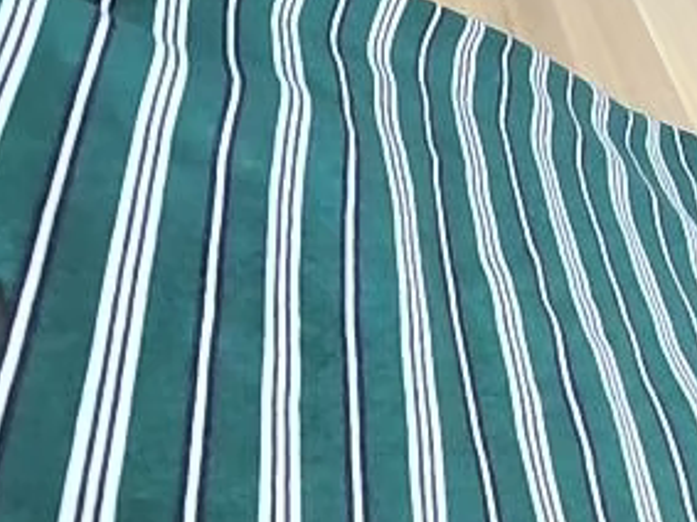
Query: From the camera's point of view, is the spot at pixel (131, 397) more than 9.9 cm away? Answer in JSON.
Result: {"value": true}
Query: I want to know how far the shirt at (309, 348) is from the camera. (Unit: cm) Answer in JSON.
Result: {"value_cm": 19.1}
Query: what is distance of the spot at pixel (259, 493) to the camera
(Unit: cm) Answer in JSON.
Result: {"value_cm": 16.4}
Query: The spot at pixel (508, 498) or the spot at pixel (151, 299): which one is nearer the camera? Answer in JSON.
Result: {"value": "spot at pixel (151, 299)"}
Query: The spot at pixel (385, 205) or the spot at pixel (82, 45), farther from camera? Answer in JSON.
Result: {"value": "spot at pixel (385, 205)"}
